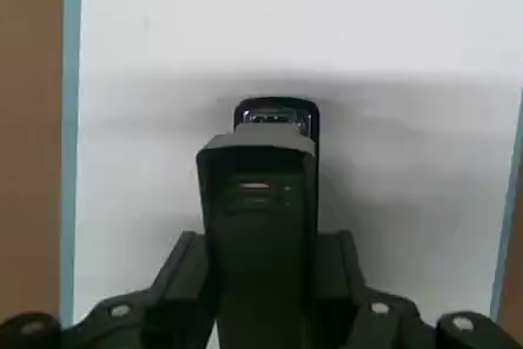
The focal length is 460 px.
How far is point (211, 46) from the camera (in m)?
0.215
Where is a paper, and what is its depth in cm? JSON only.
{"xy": [150, 24], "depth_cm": 21.6}
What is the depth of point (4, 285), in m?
0.239
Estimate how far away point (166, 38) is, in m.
0.216
